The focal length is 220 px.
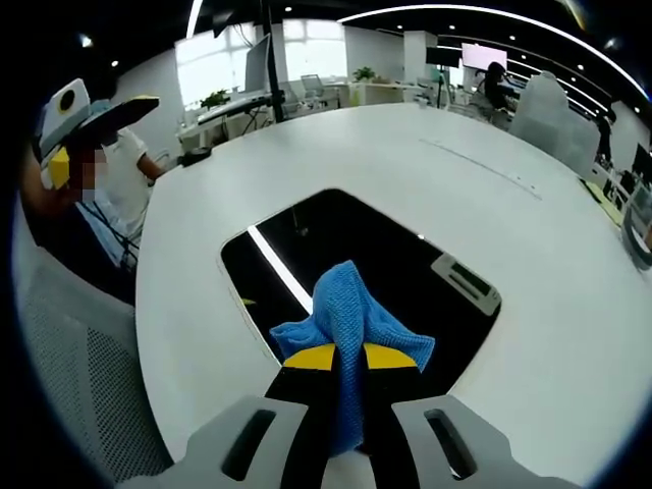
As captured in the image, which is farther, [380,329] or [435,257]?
[435,257]

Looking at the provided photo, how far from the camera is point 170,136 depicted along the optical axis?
92.54 inches

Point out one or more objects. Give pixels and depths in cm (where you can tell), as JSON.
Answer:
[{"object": "blue cleaning cloth", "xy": [351, 316], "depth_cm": 11.5}, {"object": "grey mesh chair", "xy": [71, 387]}, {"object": "dark rectangular mirror", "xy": [336, 260]}]

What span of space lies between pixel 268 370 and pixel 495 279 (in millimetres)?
201

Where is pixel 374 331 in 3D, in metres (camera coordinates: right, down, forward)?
(0.021, 0.046, 0.113)

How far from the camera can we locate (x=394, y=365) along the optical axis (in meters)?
0.079

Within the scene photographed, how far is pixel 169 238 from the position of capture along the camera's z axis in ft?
0.768

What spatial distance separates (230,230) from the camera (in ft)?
0.756

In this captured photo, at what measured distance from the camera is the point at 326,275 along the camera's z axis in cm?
13.4

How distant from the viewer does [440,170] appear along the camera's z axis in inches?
11.82

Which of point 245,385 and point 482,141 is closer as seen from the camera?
point 245,385

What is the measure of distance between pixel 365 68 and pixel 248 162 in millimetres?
4178

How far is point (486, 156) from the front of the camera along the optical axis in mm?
362

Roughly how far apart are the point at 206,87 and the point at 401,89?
11.945 feet

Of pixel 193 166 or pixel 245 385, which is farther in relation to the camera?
pixel 193 166

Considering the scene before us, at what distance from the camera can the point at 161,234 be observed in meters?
0.245

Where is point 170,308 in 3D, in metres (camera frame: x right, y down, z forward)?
(-0.164, 0.057, 0.159)

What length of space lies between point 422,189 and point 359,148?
178 millimetres
